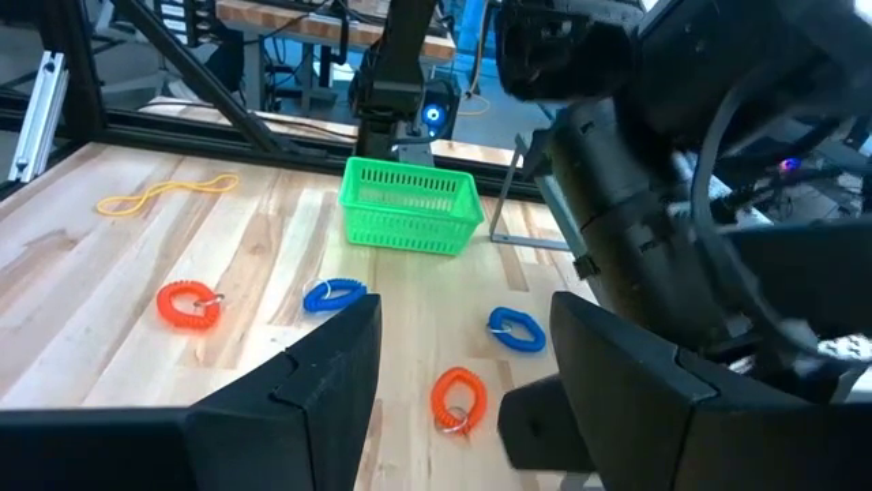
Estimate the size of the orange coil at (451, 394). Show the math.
Actual span ≈ 4.3 cm
Edges: (437, 380), (478, 420)
Span in pixels = sqrt((478 - 437)^2 + (420 - 380)^2) = 57 px
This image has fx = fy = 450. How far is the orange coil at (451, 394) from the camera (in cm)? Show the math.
Distance = focal length * actual span / span in pixels = 450 * 4.3 / 57 = 33.9 cm
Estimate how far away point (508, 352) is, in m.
0.397
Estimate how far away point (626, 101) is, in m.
0.183
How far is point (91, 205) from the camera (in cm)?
45.7
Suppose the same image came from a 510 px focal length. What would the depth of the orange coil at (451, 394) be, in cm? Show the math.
Distance = focal length * actual span / span in pixels = 510 * 4.3 / 57 = 38.5 cm
